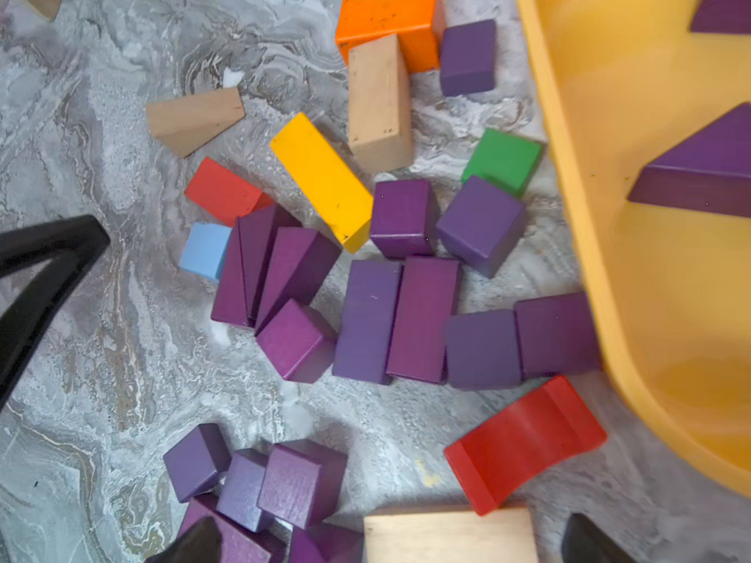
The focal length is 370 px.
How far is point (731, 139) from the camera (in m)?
0.142
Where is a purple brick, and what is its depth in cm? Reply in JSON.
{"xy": [736, 171], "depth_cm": 13.9}
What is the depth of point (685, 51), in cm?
18.0
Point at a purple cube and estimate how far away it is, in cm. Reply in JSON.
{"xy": [198, 459], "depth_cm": 21.2}
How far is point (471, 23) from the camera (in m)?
0.208
